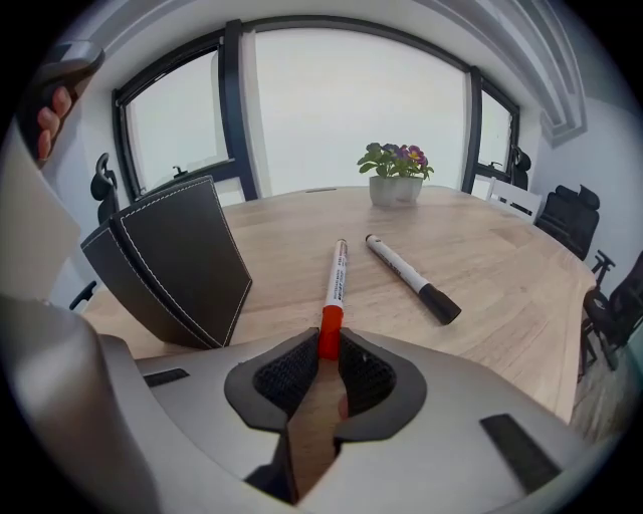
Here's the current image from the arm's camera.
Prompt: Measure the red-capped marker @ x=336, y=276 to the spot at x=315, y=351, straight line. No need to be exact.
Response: 7 centimetres

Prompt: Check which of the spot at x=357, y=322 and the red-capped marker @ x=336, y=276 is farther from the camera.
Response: the red-capped marker @ x=336, y=276

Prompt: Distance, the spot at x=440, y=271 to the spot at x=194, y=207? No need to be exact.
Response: 24 centimetres

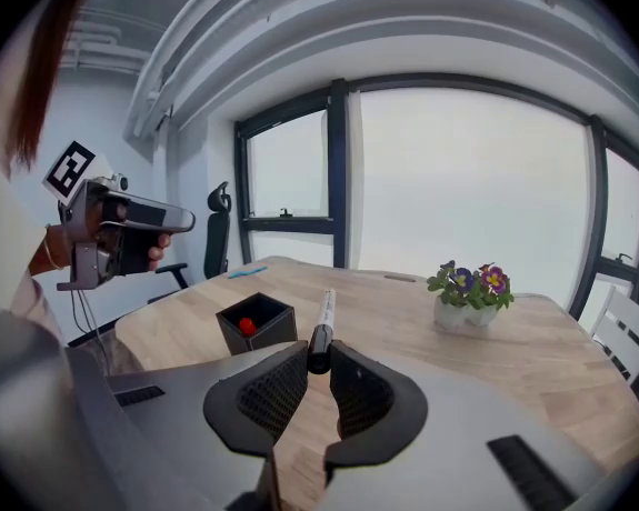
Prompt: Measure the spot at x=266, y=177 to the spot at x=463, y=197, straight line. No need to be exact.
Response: 132 centimetres

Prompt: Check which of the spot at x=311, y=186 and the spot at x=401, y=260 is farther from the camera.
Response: the spot at x=311, y=186

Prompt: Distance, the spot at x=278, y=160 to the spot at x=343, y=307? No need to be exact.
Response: 115 centimetres

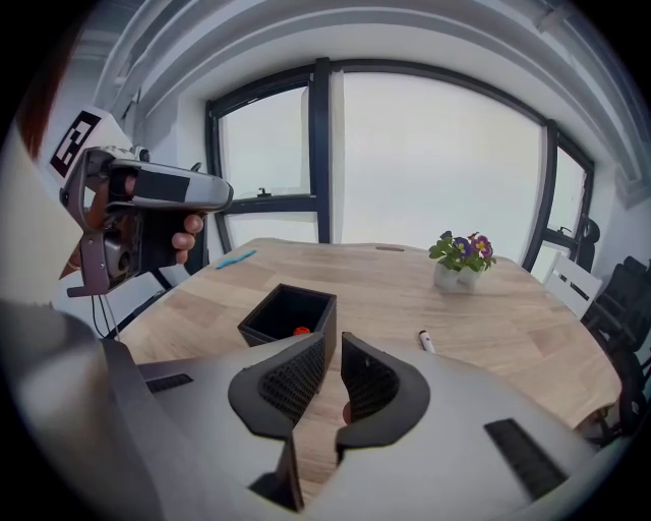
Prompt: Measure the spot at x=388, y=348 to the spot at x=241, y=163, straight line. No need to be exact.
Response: 134 centimetres

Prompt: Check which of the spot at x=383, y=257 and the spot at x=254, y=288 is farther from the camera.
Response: the spot at x=383, y=257

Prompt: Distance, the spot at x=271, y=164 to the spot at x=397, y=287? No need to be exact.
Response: 106 centimetres

